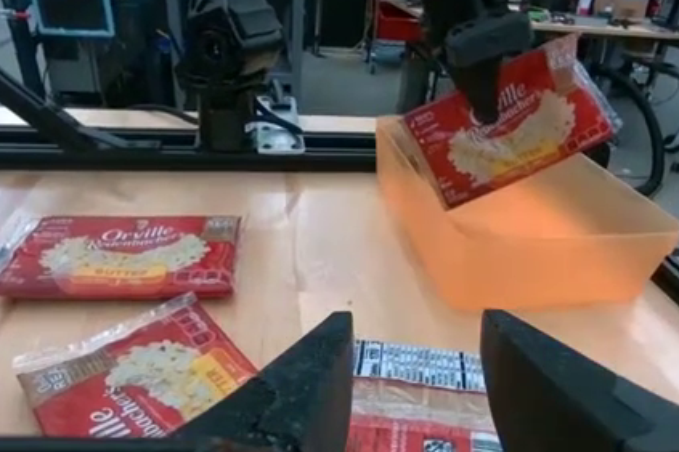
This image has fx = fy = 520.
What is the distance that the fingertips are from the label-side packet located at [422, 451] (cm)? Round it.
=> The gap between the jaw tips and the label-side packet located at [422, 451] is about 18cm.
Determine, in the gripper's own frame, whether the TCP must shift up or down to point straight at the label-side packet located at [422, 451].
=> To aim directly at the label-side packet located at [422, 451], the end effector must shift, in its own frame, down.
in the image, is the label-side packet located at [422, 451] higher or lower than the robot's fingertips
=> In the image, the label-side packet located at [422, 451] appears lower than the robot's fingertips.
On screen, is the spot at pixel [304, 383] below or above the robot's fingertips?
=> The spot at pixel [304, 383] appears below the robot's fingertips in the shot.
